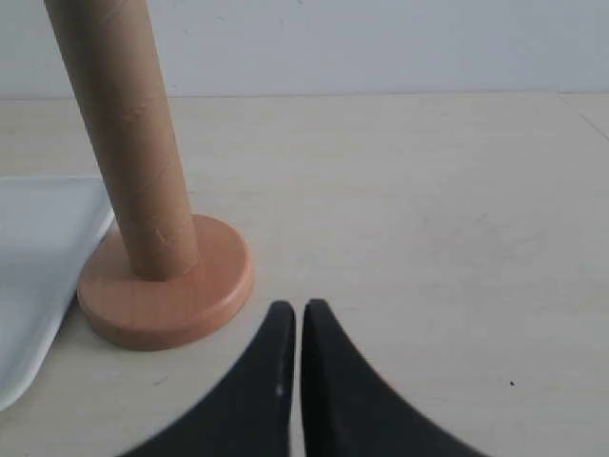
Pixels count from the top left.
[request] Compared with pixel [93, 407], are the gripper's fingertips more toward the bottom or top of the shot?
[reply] top
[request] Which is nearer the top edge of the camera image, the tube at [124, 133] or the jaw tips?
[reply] the tube at [124, 133]
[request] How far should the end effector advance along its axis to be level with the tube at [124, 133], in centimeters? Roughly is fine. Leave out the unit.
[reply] 17
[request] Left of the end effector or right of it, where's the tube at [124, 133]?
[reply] left
